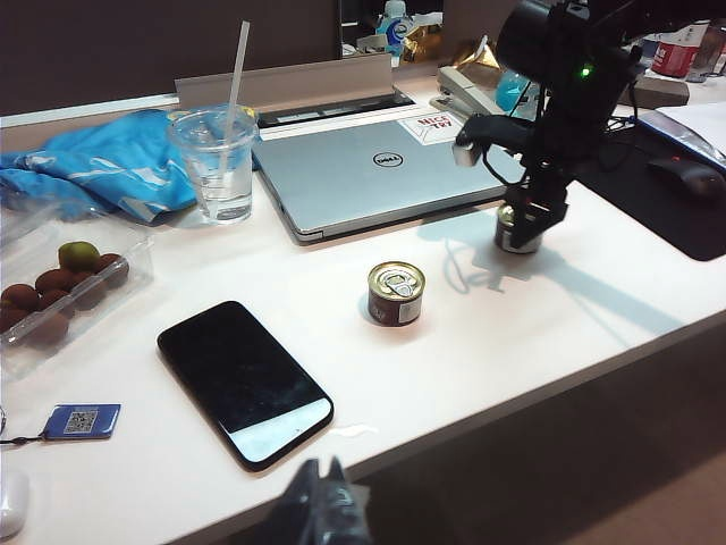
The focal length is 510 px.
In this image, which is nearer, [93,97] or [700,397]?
[93,97]

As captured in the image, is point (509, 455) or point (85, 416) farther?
point (509, 455)

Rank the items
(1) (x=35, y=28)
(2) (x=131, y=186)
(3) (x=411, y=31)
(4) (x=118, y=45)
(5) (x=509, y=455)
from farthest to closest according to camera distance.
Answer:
(5) (x=509, y=455) > (3) (x=411, y=31) > (4) (x=118, y=45) > (1) (x=35, y=28) > (2) (x=131, y=186)

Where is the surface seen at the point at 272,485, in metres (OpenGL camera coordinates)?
(-0.071, -0.151, -0.368)

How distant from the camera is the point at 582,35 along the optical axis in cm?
42.2

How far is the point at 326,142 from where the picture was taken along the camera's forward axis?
2.379 feet

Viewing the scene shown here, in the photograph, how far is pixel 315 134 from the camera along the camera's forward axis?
74.2cm

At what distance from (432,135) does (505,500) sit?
81.5cm

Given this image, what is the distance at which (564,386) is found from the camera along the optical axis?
1.499ft

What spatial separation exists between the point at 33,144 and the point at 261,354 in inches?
21.51

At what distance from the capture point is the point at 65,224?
56.4cm

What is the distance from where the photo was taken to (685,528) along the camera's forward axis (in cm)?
108.9

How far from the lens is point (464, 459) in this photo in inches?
47.22

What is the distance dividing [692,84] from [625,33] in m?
0.714

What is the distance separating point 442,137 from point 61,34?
1.838 ft

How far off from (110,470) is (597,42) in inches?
19.56

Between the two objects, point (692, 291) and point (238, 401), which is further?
point (692, 291)

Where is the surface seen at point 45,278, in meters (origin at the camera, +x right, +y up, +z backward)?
(-0.305, -0.005, -0.484)

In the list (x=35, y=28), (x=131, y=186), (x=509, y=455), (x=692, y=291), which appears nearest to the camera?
(x=692, y=291)

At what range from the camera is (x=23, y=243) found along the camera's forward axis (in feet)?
1.819

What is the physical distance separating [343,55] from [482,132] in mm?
478

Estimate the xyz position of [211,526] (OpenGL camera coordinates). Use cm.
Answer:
(-10.8, -17.0, -34.8)

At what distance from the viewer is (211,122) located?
567 mm
